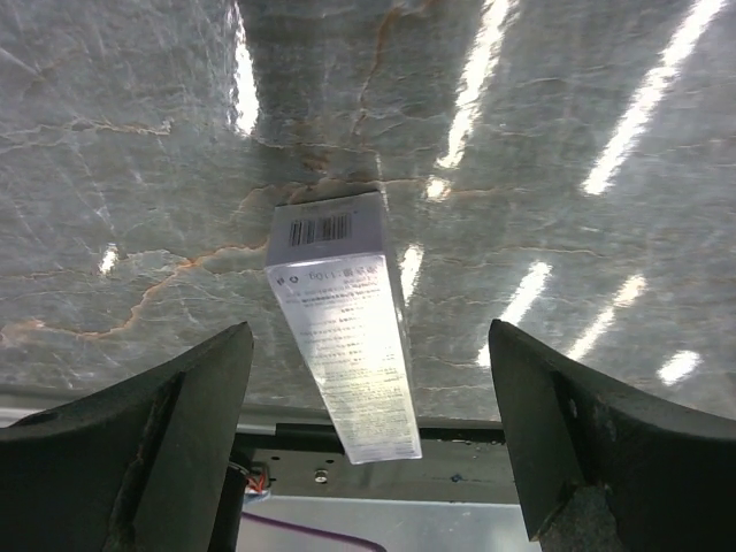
If I'm looking through this camera, how far away is the point at 70,311? Reply in plain English.
Answer:
The camera is separated from the point at 70,311 by 8.8 inches.
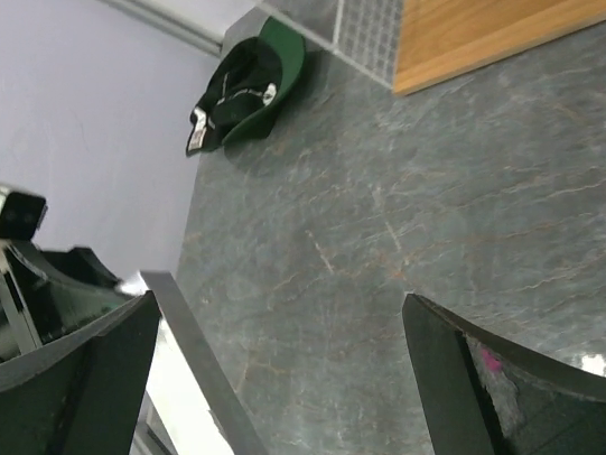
If I'm looking through this camera, how far away is the point at 49,123? Reply in plain English.
Answer:
The camera is separated from the point at 49,123 by 27.2 inches.
